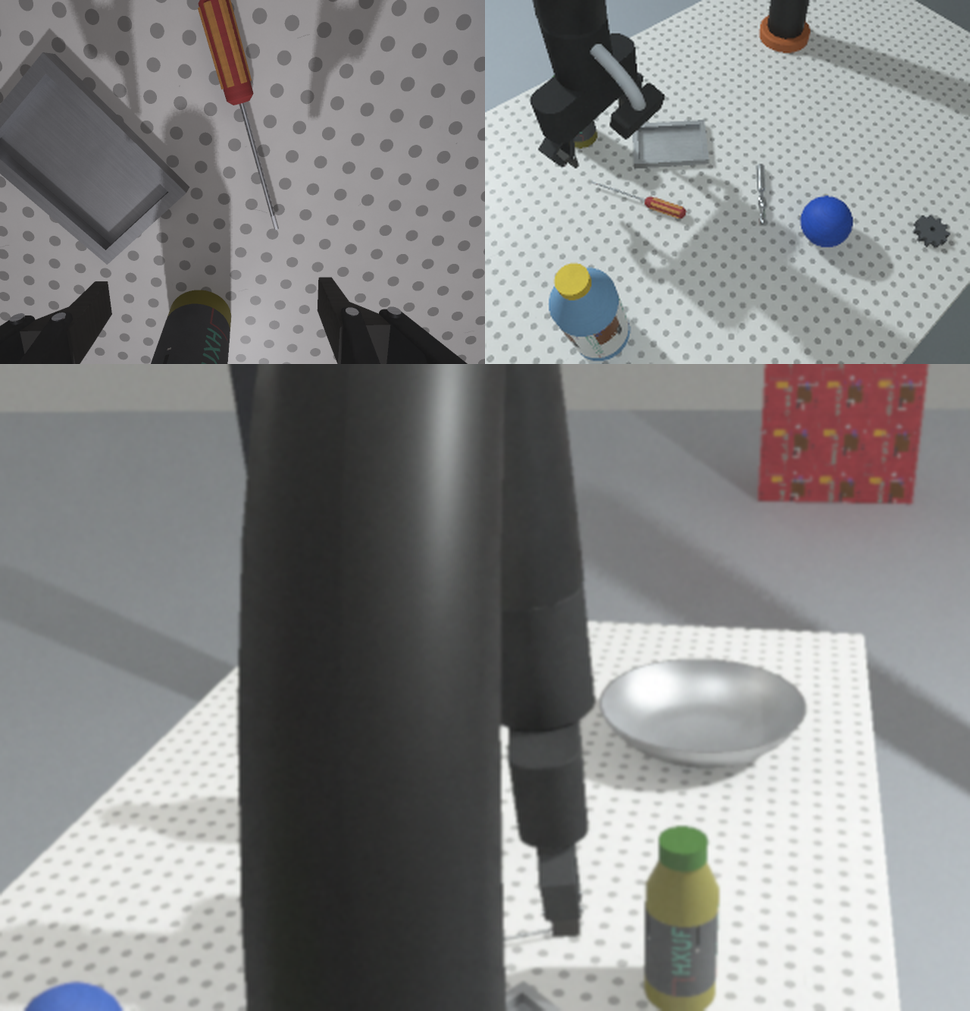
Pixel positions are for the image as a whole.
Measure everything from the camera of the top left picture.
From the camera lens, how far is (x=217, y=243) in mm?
216

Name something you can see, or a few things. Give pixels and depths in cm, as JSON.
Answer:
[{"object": "tray", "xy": [82, 160], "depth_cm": 19.7}, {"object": "screwdriver", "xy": [232, 69], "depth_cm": 16.6}]

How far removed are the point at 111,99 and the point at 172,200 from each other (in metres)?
0.07

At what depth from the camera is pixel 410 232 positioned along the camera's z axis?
0.21 meters

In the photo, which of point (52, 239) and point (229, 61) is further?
point (52, 239)

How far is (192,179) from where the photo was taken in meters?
0.20

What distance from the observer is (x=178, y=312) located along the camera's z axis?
209 mm

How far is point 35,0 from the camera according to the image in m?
0.17

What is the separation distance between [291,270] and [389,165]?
0.10m

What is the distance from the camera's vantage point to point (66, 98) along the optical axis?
186mm

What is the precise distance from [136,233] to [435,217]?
194mm

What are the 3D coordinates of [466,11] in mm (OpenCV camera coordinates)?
(120, -92, 170)

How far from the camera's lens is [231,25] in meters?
0.16

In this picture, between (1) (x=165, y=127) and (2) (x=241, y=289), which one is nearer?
(1) (x=165, y=127)

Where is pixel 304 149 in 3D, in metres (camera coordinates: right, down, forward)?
(0.038, -0.020, 0.195)

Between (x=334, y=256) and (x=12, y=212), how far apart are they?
8.67 inches

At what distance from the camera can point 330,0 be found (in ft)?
0.56

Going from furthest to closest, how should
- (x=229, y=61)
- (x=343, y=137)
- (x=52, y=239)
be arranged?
(x=52, y=239)
(x=343, y=137)
(x=229, y=61)
